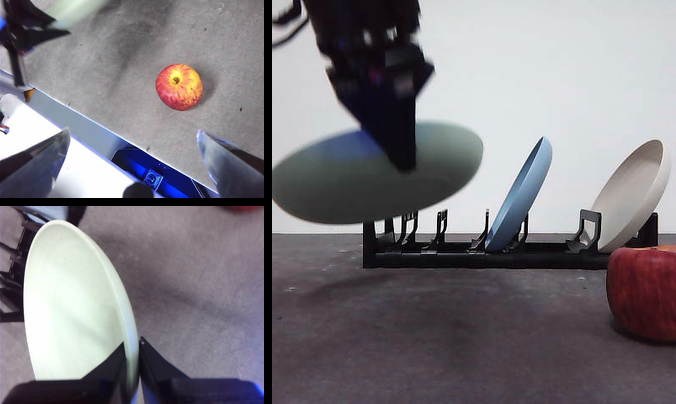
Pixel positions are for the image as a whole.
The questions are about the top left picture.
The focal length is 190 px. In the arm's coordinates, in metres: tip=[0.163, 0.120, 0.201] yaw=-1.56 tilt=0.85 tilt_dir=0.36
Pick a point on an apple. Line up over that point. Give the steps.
Apple: pixel (179, 86)
Spot straight below the gripper: (178, 159)
Error right in the picture ≈ 0.022 m
Error up in the picture ≈ 0.095 m
Picture right, in the arm's axes = (cos(yaw), sin(yaw)) = (cos(-1.56), sin(-1.56)) = (0.011, -1.000)
Picture up, in the arm's axes = (-sin(yaw), cos(yaw)) = (1.000, 0.011)
Move = error right · picture right + error up · picture up = 0.022 · (0.011, -1.000) + 0.095 · (1.000, 0.011) = (0.095, -0.021) m
Target = tip + move = (0.163, 0.120) + (0.095, -0.021) = (0.258, 0.099) m
Distance to move = √(0.095² + (-0.021)²) = 0.097 m
Already lined up (within 0.02 m)? 0.097 ≥ 0.02, so no
